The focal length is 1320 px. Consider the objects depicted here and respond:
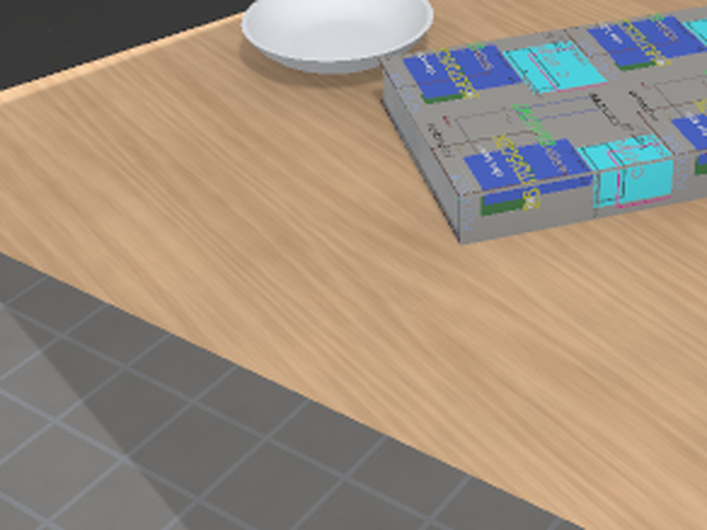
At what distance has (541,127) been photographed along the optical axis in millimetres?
576

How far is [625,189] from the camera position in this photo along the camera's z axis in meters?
0.55

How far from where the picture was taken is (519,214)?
0.55 metres

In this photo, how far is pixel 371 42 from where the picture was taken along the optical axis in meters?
0.70

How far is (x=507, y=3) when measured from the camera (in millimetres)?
735

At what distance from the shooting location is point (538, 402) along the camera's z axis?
469 mm

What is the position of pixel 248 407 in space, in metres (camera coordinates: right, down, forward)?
(-0.037, 0.050, 0.473)

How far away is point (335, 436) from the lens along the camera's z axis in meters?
0.46

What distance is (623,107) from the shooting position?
586 millimetres

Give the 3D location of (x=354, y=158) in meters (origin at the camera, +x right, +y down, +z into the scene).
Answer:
(0.001, -0.049, 0.609)
